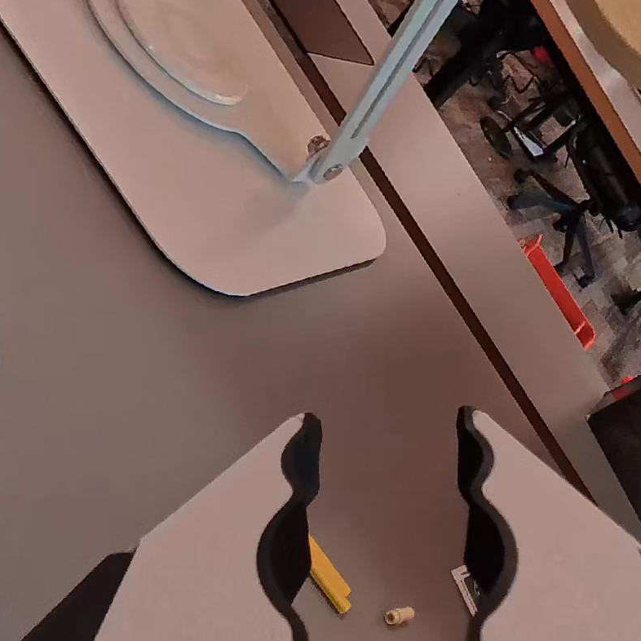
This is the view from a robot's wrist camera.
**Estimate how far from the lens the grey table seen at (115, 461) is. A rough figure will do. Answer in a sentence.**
The depth is 19 centimetres.

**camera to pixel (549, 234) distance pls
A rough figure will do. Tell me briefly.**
Roughly 350 centimetres.

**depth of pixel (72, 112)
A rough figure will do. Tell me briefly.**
Close to 26 centimetres.

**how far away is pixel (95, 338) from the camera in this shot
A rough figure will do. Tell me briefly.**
Around 22 centimetres.

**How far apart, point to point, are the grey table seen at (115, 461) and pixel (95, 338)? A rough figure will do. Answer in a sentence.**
My estimate is 4 centimetres.

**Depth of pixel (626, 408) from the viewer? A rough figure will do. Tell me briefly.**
45 centimetres from the camera.

